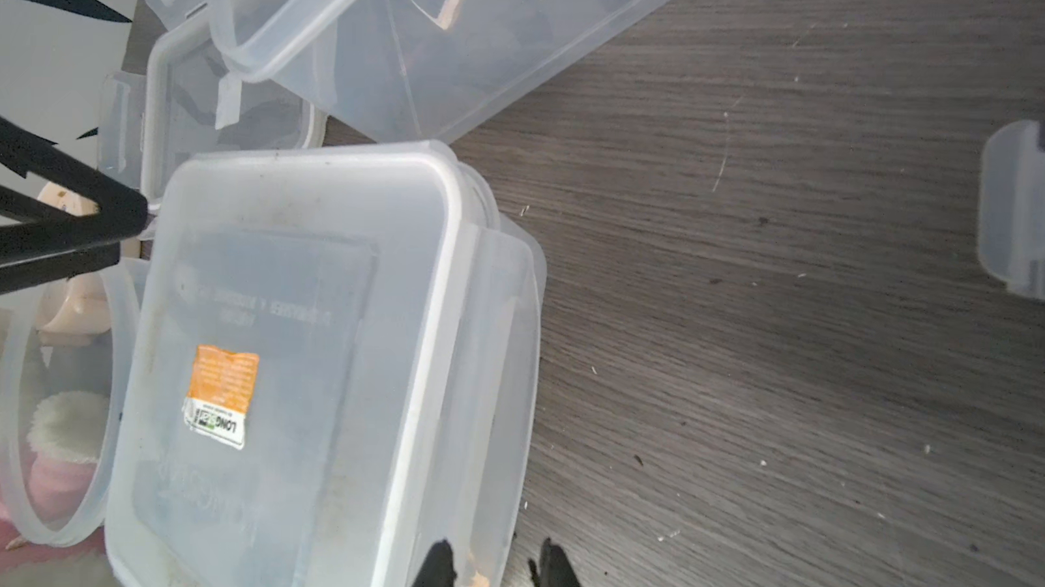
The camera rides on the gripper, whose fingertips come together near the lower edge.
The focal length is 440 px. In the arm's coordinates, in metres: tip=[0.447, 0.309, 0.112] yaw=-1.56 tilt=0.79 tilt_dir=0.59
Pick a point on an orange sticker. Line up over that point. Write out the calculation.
Orange sticker: at (224, 387)
Going straight down, the gripper lands at: (628, 489)
Error right in the image ≈ -0.127 m
Error up in the image ≈ 0.035 m
Image right, in the arm's axes = (cos(yaw), sin(yaw)) = (cos(-1.56), sin(-1.56)) = (0.011, -1.000)
Image up, in the arm's axes = (-sin(yaw), cos(yaw)) = (1.000, 0.011)
Move = error right × image right + error up × image up = -0.127 × (0.011, -1.000) + 0.035 × (1.000, 0.011) = (0.034, 0.127) m
Target = tip + move = (0.447, 0.309) + (0.034, 0.127) = (0.481, 0.436) m
Distance to move = √(0.034² + 0.127²) = 0.131 m
Lined up to begin with (within 0.02 m)? 0.131 ≥ 0.02, so no
